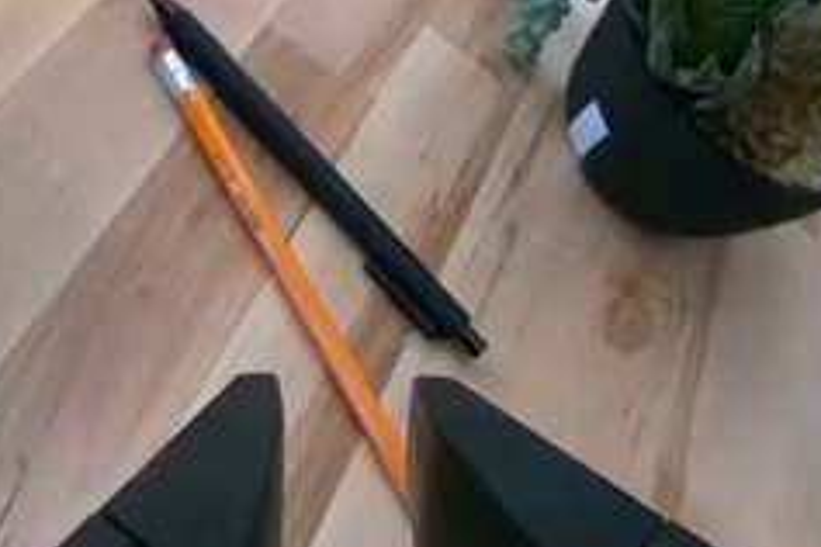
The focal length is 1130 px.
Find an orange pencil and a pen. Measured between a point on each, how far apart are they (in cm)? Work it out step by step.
Orange pencil: pixel (303, 296), depth ~ 31.8 cm
Pen: pixel (396, 268), depth ~ 33.5 cm
Gap across the image ~ 2.9 cm
Depth gap = 33.5 - 31.8 = 1.7 cm
Straight-line distance = sqrt(gap across the image**2 + depth gap**2) = sqrt(2.9**2 + 1.7**2) = 3.4 cm
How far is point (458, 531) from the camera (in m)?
0.084
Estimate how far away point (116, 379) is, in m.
0.285
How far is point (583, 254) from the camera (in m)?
0.384
